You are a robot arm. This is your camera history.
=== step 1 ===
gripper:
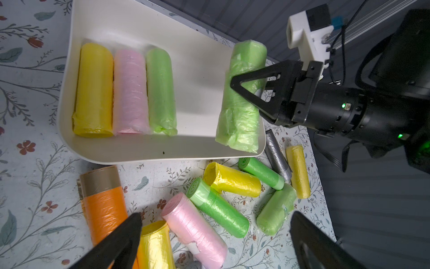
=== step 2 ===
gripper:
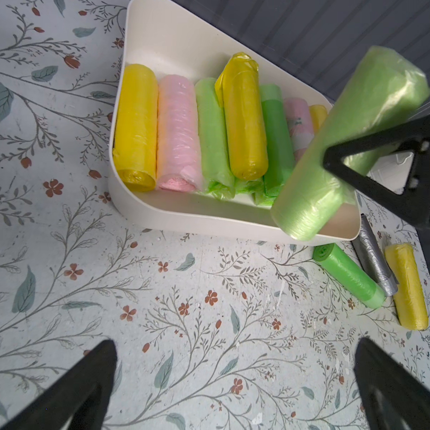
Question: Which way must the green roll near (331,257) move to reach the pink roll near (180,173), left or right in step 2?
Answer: left

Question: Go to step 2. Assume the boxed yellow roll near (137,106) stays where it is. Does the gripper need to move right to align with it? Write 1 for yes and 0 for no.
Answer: 0

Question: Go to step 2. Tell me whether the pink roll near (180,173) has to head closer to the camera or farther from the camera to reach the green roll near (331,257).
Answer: farther

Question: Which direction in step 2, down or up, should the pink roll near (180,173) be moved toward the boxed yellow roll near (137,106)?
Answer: up

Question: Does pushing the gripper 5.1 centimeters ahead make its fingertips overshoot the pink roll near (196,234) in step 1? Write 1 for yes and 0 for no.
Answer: 0

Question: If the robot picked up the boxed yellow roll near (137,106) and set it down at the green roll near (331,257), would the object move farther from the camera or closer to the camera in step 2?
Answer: farther

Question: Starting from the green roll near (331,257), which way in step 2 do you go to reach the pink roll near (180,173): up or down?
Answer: up

